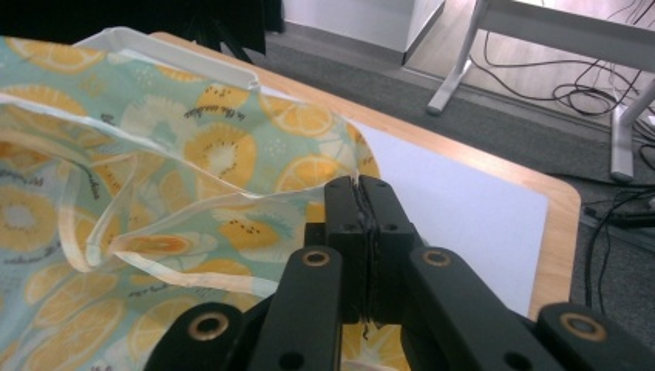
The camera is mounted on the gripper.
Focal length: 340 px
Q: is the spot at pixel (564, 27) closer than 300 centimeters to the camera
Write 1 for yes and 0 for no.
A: 1
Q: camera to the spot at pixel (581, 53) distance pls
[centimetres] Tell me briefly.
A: It's roughly 138.6 centimeters from the lens.
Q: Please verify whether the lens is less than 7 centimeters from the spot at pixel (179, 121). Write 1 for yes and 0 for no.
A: 0
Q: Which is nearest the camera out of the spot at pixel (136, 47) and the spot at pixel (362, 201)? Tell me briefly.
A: The closer one is the spot at pixel (362, 201).
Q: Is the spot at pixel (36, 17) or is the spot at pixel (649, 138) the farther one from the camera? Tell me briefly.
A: It would be the spot at pixel (649, 138).
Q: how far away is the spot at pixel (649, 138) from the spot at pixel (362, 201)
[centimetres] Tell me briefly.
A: About 196.5 centimeters.
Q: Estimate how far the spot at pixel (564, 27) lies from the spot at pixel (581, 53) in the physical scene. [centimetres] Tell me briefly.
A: Roughly 13.8 centimeters in a straight line.
